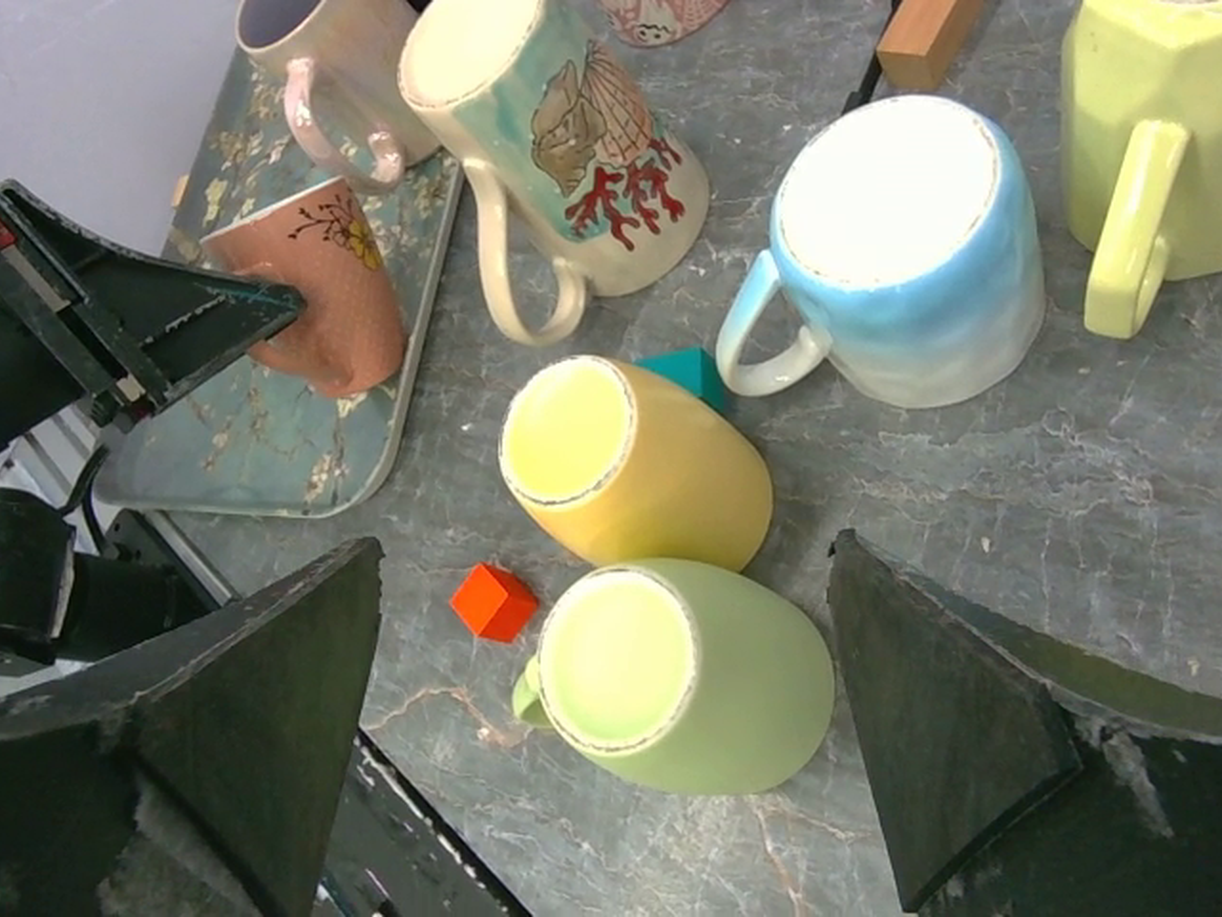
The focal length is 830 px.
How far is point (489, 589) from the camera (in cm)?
37.7
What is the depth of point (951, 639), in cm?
9.5
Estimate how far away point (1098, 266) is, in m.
0.260
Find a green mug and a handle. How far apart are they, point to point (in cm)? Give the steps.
Green mug: at (674, 679), depth: about 23.8 cm
Handle: at (1131, 253), depth: about 25.2 cm
Difference across the image: about 19.0 cm
Depth difference = 25.2 - 23.8 = 1.4 cm
Distance = sqrt(difference across the image^2 + depth difference^2) = sqrt(19.0^2 + 1.4^2) = 19.1 cm
